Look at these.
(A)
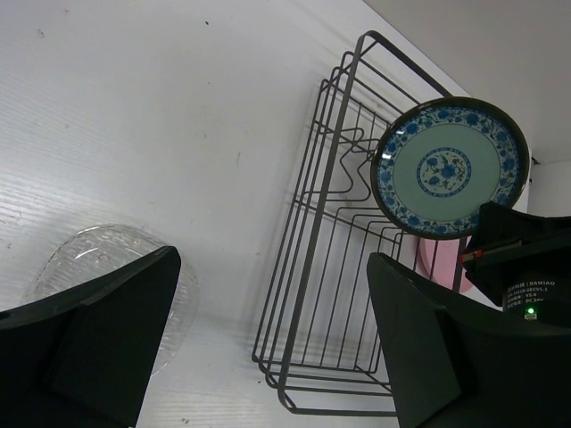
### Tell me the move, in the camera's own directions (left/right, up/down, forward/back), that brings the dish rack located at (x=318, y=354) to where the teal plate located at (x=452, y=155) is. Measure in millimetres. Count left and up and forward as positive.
-130, 249, -108

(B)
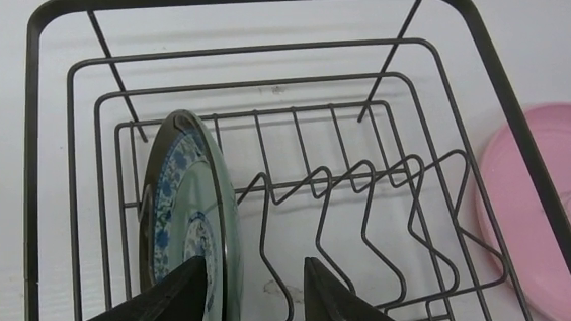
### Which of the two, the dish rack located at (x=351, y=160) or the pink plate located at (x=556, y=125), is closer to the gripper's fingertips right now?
dish rack

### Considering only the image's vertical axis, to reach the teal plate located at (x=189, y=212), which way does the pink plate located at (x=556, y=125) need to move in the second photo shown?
down

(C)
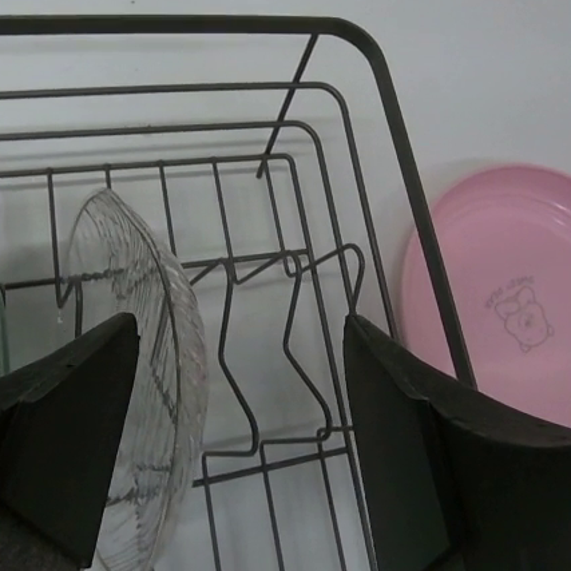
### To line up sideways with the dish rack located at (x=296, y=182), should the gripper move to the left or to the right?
right

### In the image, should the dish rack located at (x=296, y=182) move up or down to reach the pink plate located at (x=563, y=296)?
down

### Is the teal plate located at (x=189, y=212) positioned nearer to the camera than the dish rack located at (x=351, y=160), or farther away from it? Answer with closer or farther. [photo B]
closer

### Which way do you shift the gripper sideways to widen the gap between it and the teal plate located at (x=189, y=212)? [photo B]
right

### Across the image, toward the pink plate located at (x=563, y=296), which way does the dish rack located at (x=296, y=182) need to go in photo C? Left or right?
right

